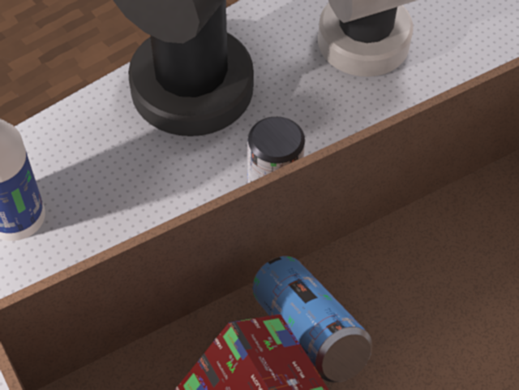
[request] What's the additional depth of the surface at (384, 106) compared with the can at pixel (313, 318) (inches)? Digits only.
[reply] 11.0
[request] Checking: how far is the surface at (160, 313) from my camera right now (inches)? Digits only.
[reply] 36.6
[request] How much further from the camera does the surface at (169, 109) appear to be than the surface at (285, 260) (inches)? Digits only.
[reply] 6.1
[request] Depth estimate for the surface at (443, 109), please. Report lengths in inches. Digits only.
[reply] 35.8
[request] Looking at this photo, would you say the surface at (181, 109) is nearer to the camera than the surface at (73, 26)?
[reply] Yep.
